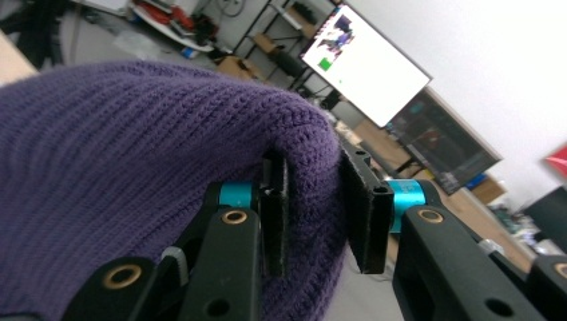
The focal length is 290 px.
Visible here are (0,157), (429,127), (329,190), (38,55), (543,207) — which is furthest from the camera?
(543,207)

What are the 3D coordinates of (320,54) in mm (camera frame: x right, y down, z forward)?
(197, -569, 1563)

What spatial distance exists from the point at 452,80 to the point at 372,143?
105.0 cm

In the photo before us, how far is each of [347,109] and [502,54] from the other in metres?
1.393

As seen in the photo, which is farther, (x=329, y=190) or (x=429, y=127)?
(x=429, y=127)

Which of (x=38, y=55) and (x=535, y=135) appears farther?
(x=535, y=135)

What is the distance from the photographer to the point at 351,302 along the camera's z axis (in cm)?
176.5

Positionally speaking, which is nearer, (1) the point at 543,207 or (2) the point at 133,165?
(2) the point at 133,165

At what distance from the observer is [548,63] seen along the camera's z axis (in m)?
2.417

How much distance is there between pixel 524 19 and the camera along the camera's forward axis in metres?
2.412

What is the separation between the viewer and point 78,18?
202.6cm

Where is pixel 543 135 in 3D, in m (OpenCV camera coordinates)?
(2.269, -0.210, 2.517)

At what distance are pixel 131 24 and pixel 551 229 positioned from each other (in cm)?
392.8

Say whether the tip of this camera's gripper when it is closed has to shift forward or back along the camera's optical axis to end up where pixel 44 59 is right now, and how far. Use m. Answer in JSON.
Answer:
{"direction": "forward", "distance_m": 1.050}

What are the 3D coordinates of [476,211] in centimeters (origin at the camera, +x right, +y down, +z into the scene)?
(147.3, 39.8, 220.0)

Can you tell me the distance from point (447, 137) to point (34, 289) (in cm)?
179.4

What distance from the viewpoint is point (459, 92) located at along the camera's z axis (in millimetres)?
2672

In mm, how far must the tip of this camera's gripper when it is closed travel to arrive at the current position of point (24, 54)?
1497

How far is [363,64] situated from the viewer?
153.5 cm

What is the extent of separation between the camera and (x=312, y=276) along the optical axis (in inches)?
3.51

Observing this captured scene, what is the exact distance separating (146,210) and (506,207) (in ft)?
9.712

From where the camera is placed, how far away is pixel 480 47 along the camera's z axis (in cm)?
255.0

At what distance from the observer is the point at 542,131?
251.4 cm

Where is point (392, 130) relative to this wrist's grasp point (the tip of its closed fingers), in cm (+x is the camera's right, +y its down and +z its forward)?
(62.9, -17.9, 158.8)

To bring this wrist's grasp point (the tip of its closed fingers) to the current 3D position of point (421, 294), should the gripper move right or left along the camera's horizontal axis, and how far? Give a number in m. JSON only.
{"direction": "right", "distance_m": 0.021}

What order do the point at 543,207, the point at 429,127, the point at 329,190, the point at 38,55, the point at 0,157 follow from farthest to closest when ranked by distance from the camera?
the point at 543,207, the point at 429,127, the point at 38,55, the point at 0,157, the point at 329,190

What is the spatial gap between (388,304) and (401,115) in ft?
4.338
